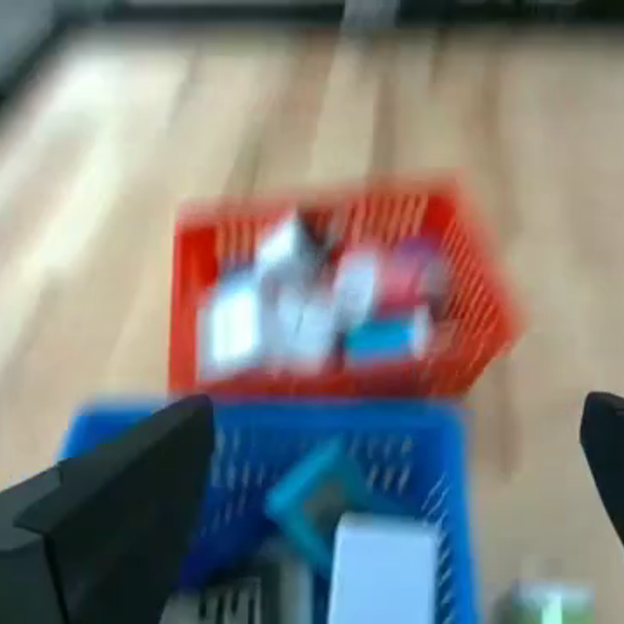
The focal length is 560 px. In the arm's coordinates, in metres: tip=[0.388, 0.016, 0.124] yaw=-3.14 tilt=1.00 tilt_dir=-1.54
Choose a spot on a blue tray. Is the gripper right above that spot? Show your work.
Blue tray: pixel (401, 434)
Going straight down, the gripper lands at: (396, 546)
Error right in the image ~ 0.004 m
Error up in the image ~ 0.044 m
Image right, in the arm's axes = (cos(yaw), sin(yaw)) = (cos(-3.14), sin(-3.14)) = (-1.000, -0.002)
Image up, in the arm's axes = (-sin(yaw), cos(yaw)) = (0.002, -1.000)
Move = error right * image right + error up * image up = 0.004 * (-1.000, -0.002) + 0.044 * (0.002, -1.000) = (-0.004, -0.044) m
Goal = tip + move = (0.388, 0.016) + (-0.004, -0.044) = (0.384, -0.028) m
Length of the move = sqrt((-0.004)**2 + (-0.044)**2) = 0.044 m
Lined up (within 0.02 m)? 0.044 >= 0.02, so no
